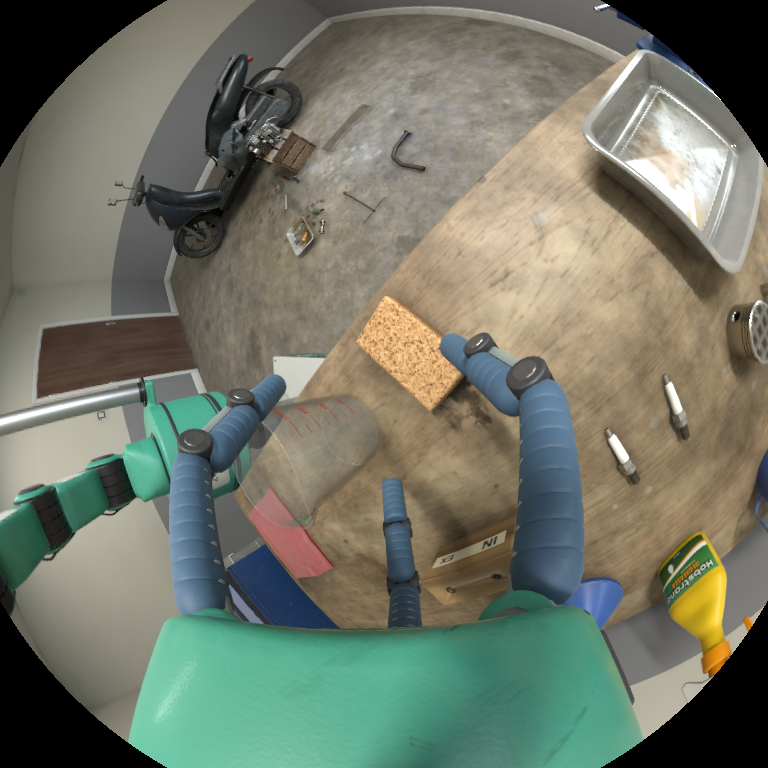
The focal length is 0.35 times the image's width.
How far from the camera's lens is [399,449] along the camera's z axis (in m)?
0.312

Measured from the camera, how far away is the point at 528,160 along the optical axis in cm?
17.8

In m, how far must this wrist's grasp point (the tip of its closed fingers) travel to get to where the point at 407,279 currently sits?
0.174

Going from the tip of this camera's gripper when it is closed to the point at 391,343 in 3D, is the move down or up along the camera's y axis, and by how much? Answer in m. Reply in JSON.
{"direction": "up", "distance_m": 0.060}

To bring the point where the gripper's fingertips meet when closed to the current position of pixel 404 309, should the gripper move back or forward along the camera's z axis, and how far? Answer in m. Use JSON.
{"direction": "forward", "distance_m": 0.087}

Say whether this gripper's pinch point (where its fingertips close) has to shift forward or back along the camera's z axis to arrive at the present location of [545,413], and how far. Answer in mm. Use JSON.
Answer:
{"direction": "back", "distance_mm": 106}

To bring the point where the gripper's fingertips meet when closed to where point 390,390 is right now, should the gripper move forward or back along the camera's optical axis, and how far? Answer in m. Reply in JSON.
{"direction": "forward", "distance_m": 0.139}

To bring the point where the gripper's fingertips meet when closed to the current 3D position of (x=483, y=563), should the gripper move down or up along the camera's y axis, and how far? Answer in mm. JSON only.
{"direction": "down", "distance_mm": 153}

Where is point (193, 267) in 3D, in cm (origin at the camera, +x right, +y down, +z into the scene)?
(-227.7, -139.2, 239.1)

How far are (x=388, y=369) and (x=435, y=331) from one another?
0.200 ft

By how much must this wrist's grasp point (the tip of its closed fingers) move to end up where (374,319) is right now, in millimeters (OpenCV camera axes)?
(-3, -86, 102)

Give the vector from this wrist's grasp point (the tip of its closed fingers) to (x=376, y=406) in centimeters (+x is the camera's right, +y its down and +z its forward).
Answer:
(-0.2, 0.7, 15.2)

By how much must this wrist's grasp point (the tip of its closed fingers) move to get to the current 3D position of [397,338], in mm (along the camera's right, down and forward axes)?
(20, -64, 93)

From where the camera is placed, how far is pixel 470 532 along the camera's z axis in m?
0.280

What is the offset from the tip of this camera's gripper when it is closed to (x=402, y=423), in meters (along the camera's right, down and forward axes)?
(0.029, 0.026, 0.138)

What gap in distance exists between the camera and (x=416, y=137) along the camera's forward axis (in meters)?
0.990

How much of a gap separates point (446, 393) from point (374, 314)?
108mm

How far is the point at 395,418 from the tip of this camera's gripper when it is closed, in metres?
0.145

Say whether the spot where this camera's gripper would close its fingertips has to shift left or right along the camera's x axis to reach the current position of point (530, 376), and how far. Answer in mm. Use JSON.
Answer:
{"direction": "right", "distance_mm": 51}

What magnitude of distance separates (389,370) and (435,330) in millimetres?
61
